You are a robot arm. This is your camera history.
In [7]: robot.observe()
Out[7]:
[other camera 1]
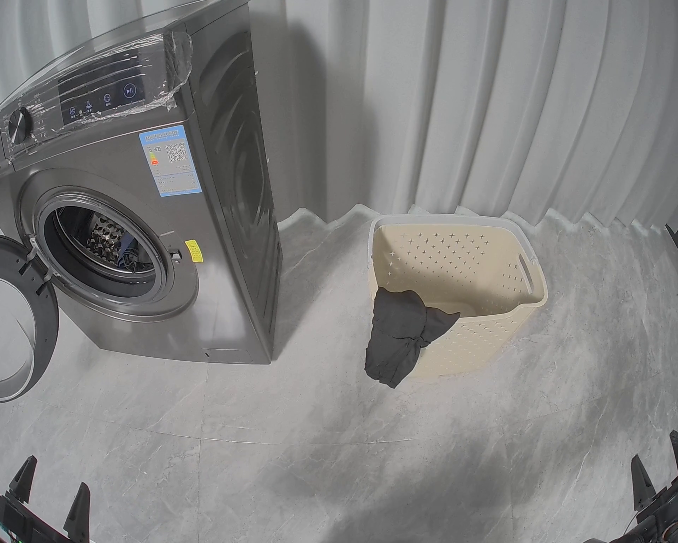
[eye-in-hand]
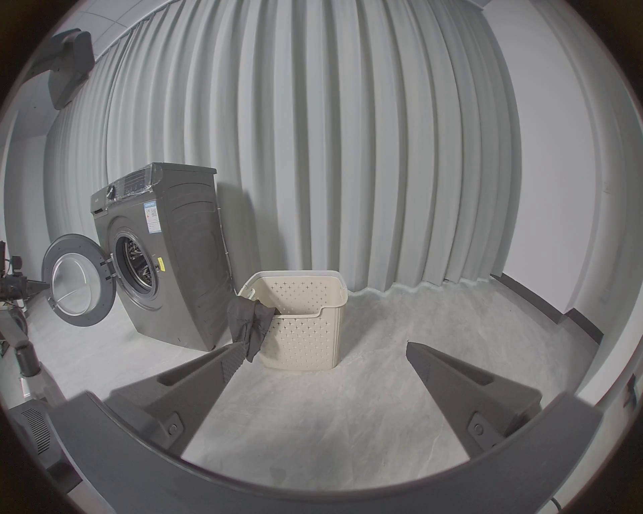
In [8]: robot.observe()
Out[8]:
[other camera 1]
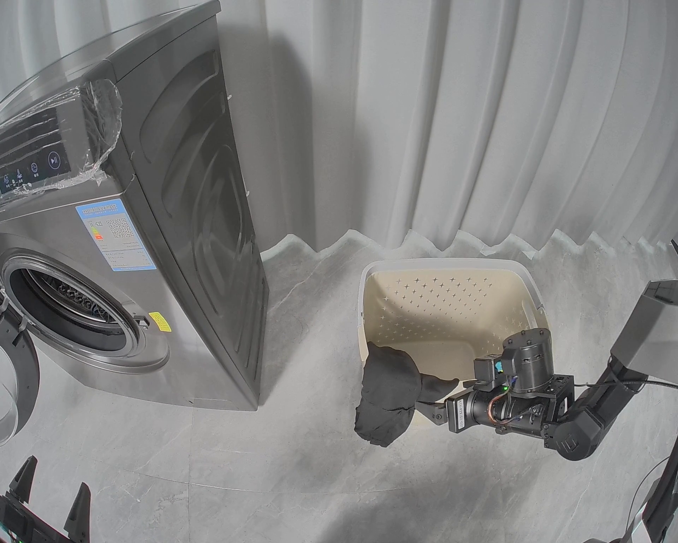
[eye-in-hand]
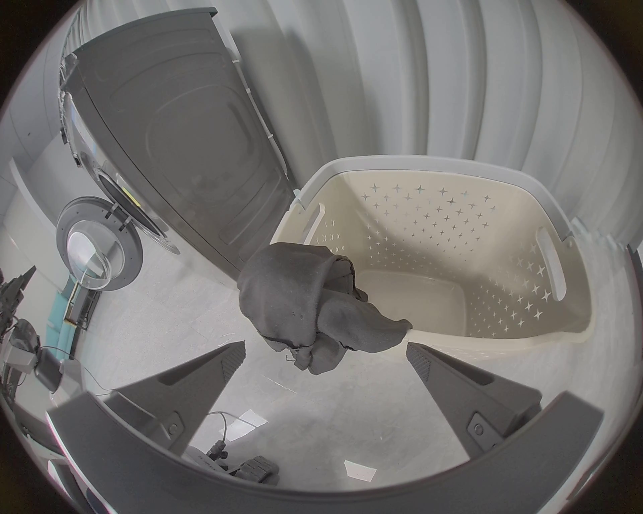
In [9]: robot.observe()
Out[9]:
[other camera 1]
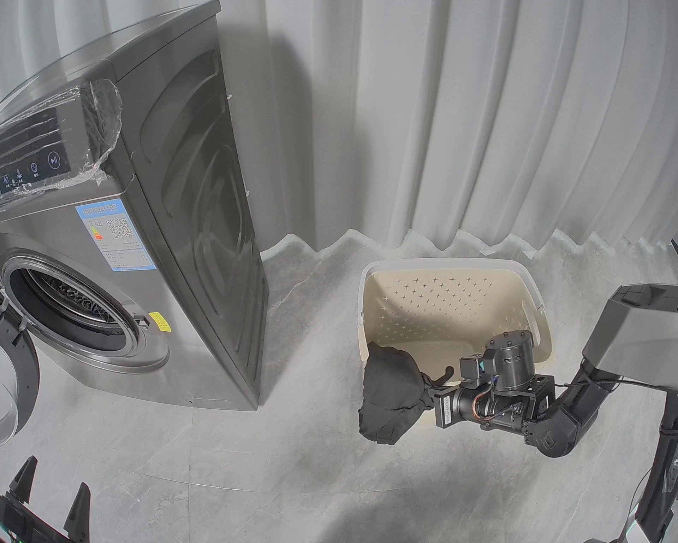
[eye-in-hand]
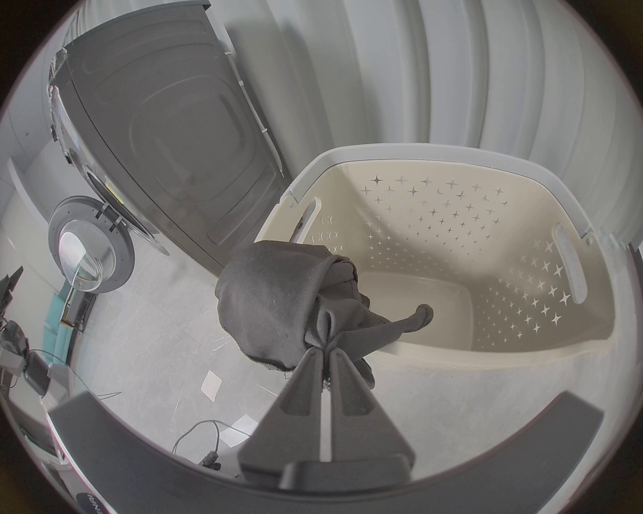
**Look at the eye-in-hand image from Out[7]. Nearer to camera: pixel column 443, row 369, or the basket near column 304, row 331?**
pixel column 443, row 369

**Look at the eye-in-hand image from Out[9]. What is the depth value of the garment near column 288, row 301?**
around 10.2 cm

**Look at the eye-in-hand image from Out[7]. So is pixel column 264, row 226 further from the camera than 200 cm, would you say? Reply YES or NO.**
NO

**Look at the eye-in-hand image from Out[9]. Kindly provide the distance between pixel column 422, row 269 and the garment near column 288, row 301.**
around 41.1 cm

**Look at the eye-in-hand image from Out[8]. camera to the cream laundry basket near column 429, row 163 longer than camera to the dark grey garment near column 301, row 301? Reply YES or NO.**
YES

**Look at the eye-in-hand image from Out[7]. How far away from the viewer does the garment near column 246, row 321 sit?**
around 48.7 cm

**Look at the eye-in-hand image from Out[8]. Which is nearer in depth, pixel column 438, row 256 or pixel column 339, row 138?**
pixel column 438, row 256

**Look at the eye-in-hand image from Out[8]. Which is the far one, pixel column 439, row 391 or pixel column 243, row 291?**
pixel column 243, row 291

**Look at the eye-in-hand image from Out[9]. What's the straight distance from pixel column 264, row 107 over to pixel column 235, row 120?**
around 19.6 cm

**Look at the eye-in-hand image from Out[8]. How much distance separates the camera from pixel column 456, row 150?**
around 40.7 cm

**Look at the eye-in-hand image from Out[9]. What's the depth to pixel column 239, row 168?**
around 38.3 cm

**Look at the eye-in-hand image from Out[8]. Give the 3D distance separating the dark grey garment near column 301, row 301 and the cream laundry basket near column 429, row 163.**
around 27.7 cm

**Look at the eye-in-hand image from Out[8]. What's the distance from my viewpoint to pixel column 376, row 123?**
around 49.4 cm

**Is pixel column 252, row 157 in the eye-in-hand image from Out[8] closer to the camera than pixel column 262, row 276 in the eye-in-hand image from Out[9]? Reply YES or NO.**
NO

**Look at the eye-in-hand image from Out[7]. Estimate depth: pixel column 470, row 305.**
around 96.4 cm

